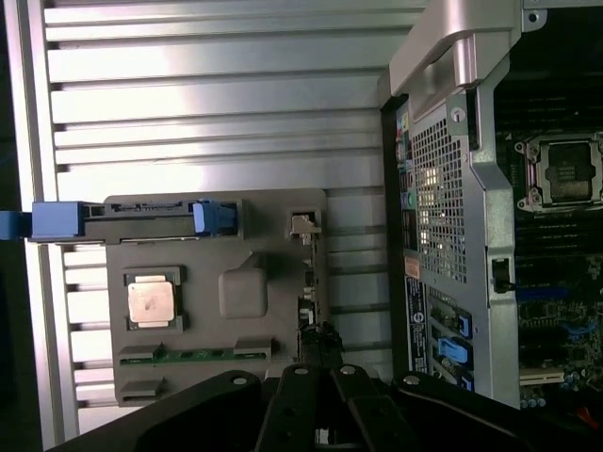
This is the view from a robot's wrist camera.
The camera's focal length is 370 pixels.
Give me the range from the camera to point (327, 267). Give it in cm. -> 37.7
Is point (367, 329) less than 26 centimetres away from where the picture was taken? True or false? -> false
How far into the scene is point (385, 221), counting from the camera, in cm? -> 37.6
